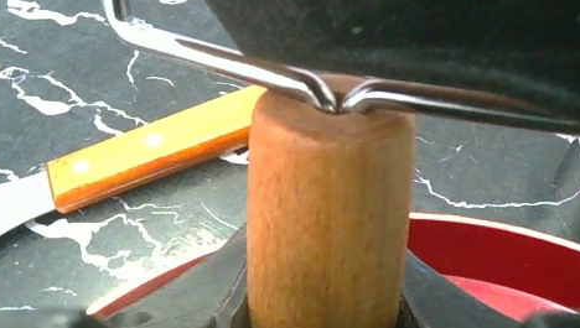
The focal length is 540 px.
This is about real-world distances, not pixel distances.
Tell me the distance between the spot at pixel (x=91, y=189) and the spot at pixel (x=325, y=214). Use a full sentence.
=> The distance separating the spot at pixel (x=91, y=189) and the spot at pixel (x=325, y=214) is roughly 17.4 cm.
Tell me which of the spot at pixel (x=394, y=69) and the spot at pixel (x=325, y=214) sits nearer to the lens. Use a full sentence.
=> Comparing the spot at pixel (x=394, y=69) and the spot at pixel (x=325, y=214), the smaller distance from the camera belongs to the spot at pixel (x=394, y=69).
Is the spot at pixel (x=445, y=61) or is the spot at pixel (x=91, y=189) the farther one from the camera? Use a full sentence.
=> Seen from the camera, of the spot at pixel (x=445, y=61) and the spot at pixel (x=91, y=189) the further one is the spot at pixel (x=91, y=189).
What's farther from the viewpoint: the spot at pixel (x=145, y=1) or the spot at pixel (x=21, y=275)? Use a full sentence.
=> In this photo, of the spot at pixel (x=145, y=1) and the spot at pixel (x=21, y=275), the more distant one is the spot at pixel (x=145, y=1).
Could you estimate how far the spot at pixel (x=4, y=32) is from the camera? Use a full sentence.
=> In camera coordinates, the spot at pixel (x=4, y=32) has a depth of 31.1 cm.
